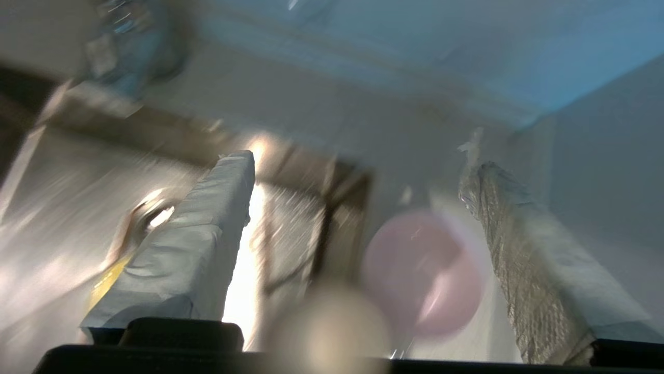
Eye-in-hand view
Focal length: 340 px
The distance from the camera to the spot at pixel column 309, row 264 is fifty-four centimetres.
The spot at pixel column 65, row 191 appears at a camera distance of fifty-two centimetres.
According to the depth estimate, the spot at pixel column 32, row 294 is forty-eight centimetres from the camera.
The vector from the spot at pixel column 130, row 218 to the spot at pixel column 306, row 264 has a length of twenty-nine centimetres.
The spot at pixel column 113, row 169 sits fifty-three centimetres from the camera.
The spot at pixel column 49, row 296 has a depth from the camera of forty-eight centimetres.
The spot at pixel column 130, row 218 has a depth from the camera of fifty-two centimetres.
